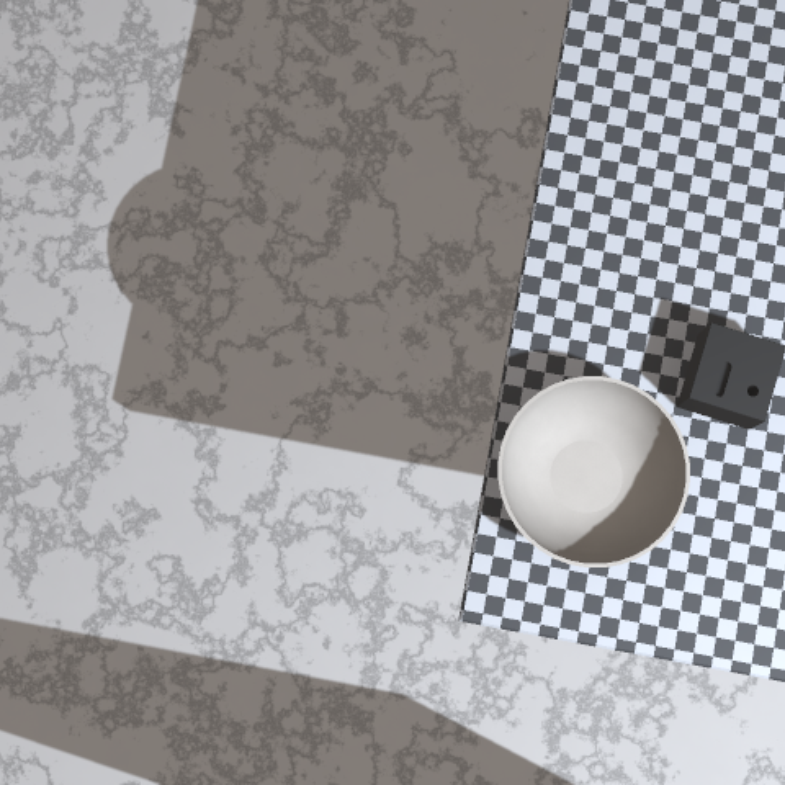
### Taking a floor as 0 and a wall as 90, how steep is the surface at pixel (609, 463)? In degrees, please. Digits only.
0

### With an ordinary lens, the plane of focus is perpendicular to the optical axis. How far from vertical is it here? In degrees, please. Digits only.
82

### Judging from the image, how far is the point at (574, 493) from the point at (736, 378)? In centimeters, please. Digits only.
16

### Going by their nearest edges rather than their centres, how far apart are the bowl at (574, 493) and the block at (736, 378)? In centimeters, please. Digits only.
2

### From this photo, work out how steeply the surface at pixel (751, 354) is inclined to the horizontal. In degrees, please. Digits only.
0

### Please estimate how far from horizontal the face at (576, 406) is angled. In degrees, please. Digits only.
49

